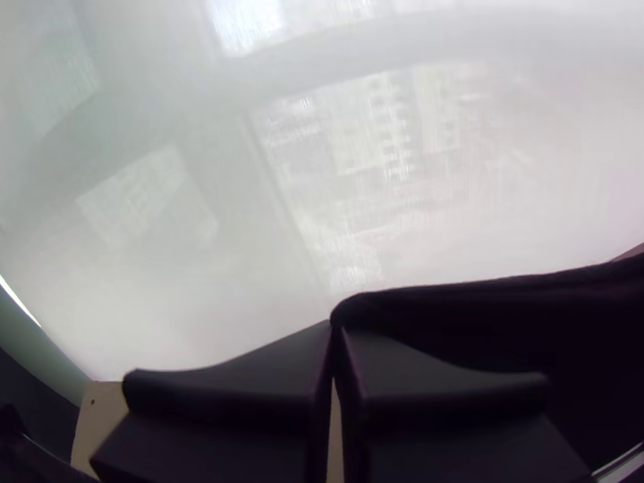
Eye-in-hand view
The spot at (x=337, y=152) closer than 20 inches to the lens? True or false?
true
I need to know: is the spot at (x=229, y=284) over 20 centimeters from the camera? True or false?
true
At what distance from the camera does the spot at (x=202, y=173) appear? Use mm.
around 280 millimeters
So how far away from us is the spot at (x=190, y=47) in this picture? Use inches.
around 8.5 inches
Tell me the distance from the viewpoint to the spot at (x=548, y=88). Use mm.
around 227 millimeters
